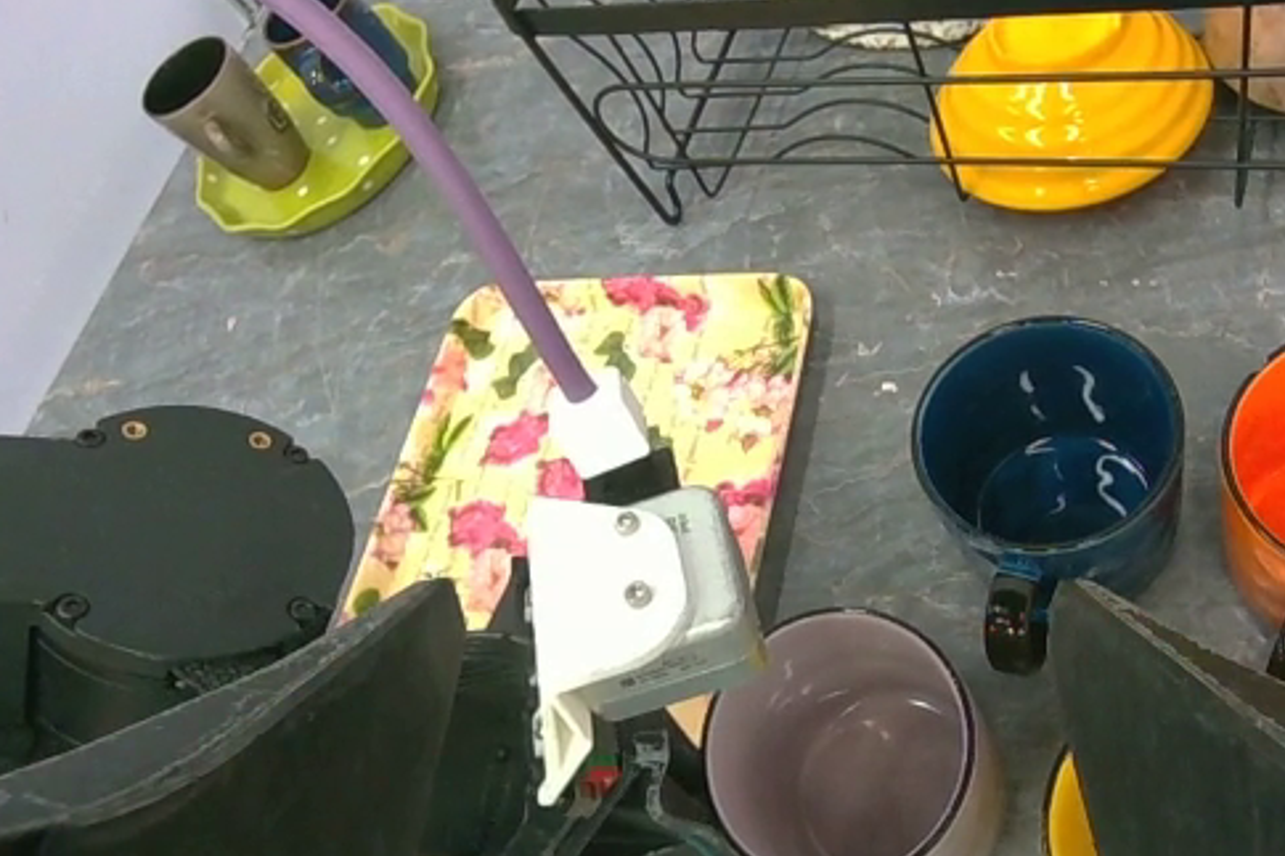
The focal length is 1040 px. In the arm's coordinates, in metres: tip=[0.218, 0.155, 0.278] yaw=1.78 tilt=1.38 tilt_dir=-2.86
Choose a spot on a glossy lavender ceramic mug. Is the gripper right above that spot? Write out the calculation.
Glossy lavender ceramic mug: at (857, 788)
Where the gripper would land: (1028, 852)
Error right in the picture ≈ -0.057 m
Error up in the picture ≈ 0.024 m
Picture right, in the arm's axes = (cos(yaw), sin(yaw)) = (cos(1.78), sin(1.78)) = (-0.208, 0.978)
Picture up, in the arm's axes = (-sin(yaw), cos(yaw)) = (-0.978, -0.208)
Move = error right × picture right + error up × picture up = -0.057 × (-0.208, 0.978) + 0.024 × (-0.978, -0.208) = (-0.012, -0.061) m
New position = tip + move = (0.218, 0.155) + (-0.012, -0.061) = (0.206, 0.094) m
Distance to move = √((-0.012)² + (-0.061)²) = 0.062 m
Lined up (within 0.02 m)? 0.062 ≥ 0.02, so no
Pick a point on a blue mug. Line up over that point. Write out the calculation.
Blue mug: at (1050, 425)
Where the gripper would land: (1028, 852)
Error right in the picture ≈ 0.032 m
Error up in the picture ≈ 0.153 m
Picture right, in the arm's axes = (cos(yaw), sin(yaw)) = (cos(1.78), sin(1.78)) = (-0.208, 0.978)
Picture up, in the arm's axes = (-sin(yaw), cos(yaw)) = (-0.978, -0.208)
Move = error right × picture right + error up × picture up = 0.032 × (-0.208, 0.978) + 0.153 × (-0.978, -0.208) = (-0.156, -0.001) m
New position = tip + move = (0.218, 0.155) + (-0.156, -0.001) = (0.062, 0.154) m
Distance to move = √((-0.156)² + (-0.001)²) = 0.156 m
Lined up to begin with (within 0.02 m)? 0.156 ≥ 0.02, so no
